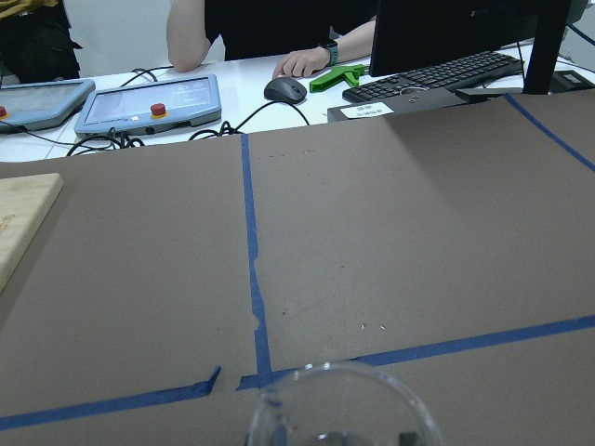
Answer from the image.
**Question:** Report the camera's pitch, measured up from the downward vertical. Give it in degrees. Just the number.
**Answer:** 52

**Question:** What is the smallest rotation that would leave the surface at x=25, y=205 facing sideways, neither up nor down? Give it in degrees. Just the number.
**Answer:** 88

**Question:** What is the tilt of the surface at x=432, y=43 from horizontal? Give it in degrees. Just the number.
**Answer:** 86

